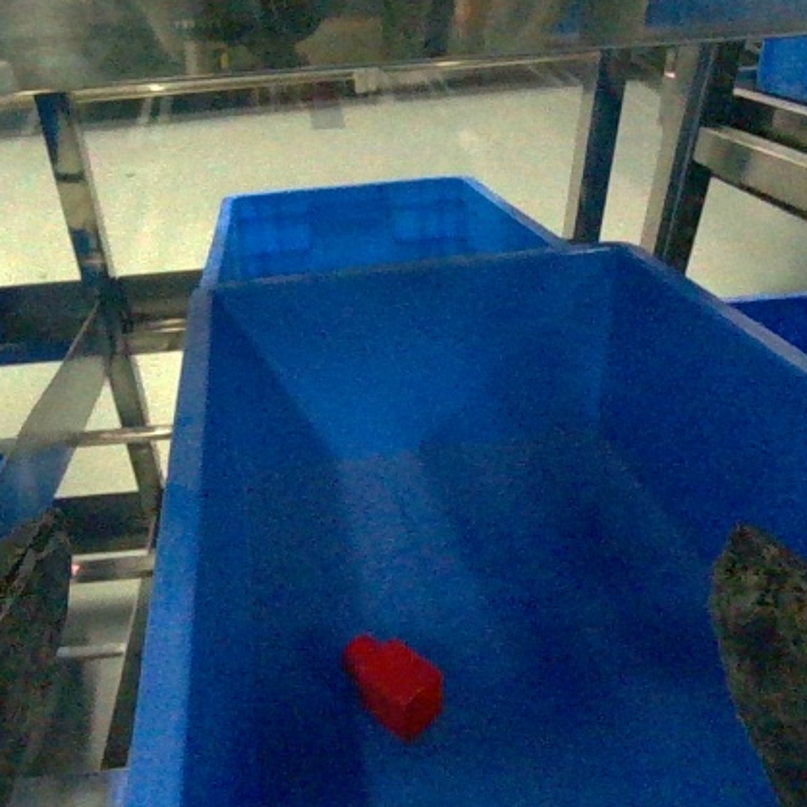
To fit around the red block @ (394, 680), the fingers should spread 41 mm.
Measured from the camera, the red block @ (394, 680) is 415 mm away.
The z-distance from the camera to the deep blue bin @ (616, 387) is 634 mm.
